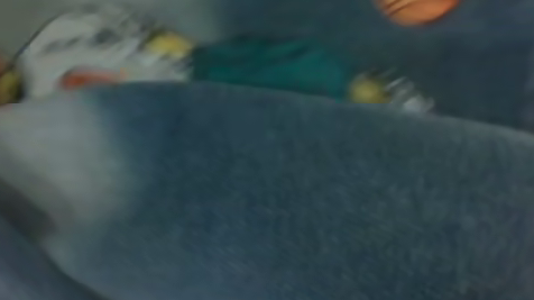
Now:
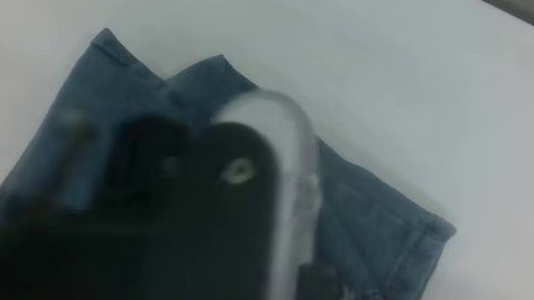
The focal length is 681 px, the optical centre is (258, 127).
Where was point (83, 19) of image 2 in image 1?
out of view
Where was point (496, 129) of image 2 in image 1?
out of view
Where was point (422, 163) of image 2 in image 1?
out of view
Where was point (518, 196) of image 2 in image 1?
out of view
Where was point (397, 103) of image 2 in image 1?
out of view
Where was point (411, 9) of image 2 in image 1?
out of view
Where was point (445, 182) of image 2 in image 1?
out of view
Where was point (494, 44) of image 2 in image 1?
out of view
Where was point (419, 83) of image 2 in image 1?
out of view
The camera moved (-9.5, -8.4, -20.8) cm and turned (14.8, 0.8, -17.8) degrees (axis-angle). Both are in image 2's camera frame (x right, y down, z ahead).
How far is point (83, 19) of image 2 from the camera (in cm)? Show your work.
Same point in image 1: out of view, so can't triangulate
Depth by eye ≈ 49.1 cm
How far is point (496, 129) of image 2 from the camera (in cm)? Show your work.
Same point in image 1: out of view, so can't triangulate
Depth by eye ≈ 46.5 cm
